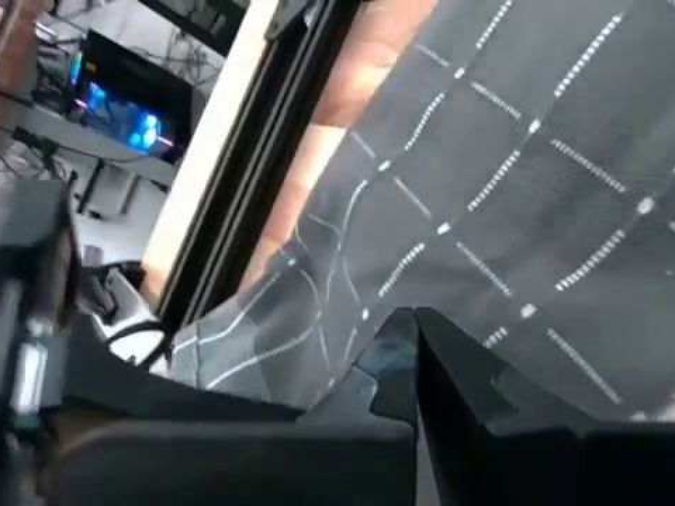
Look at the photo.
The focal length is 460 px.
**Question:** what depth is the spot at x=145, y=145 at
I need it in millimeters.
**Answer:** Around 2298 mm.

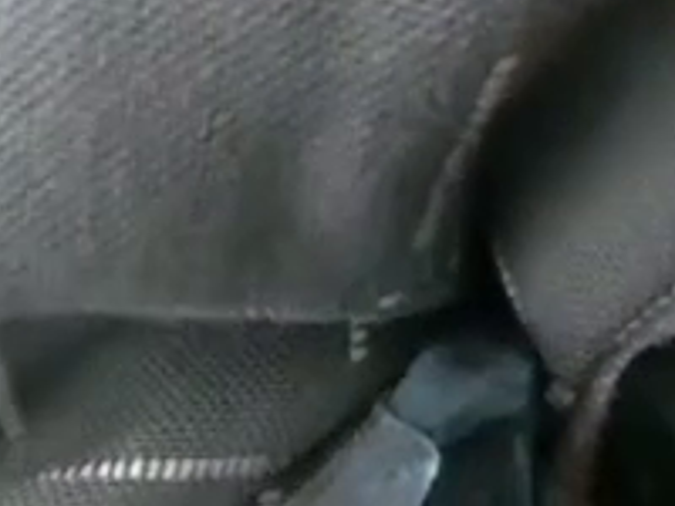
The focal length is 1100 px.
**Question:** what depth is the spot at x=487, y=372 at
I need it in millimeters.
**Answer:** Around 83 mm.

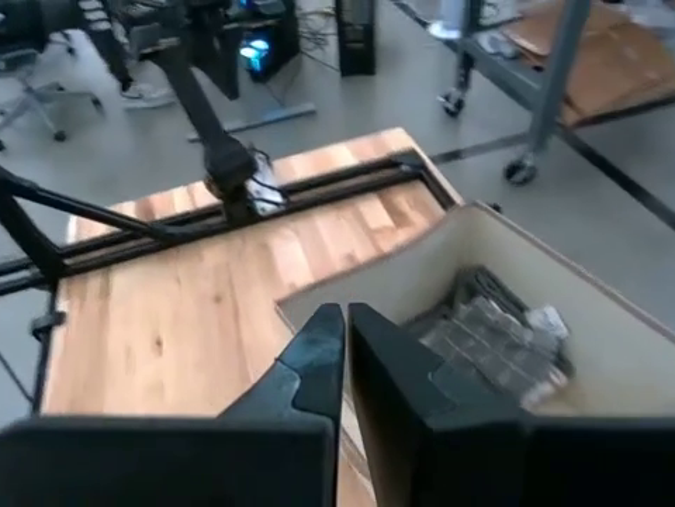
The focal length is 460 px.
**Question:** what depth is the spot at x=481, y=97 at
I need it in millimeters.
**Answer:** Around 2498 mm.

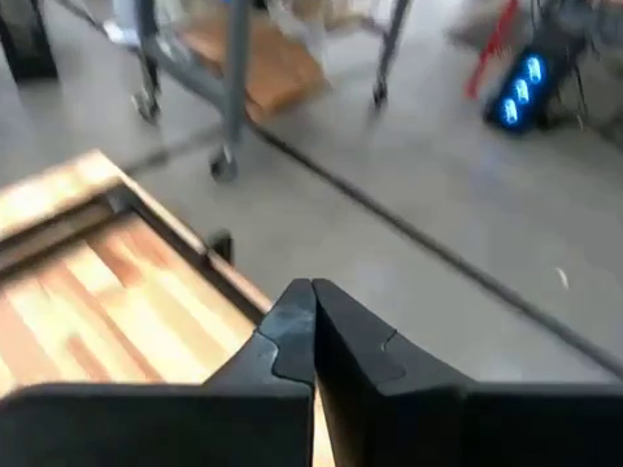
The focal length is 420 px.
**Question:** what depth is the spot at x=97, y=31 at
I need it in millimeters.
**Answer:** Around 2654 mm.

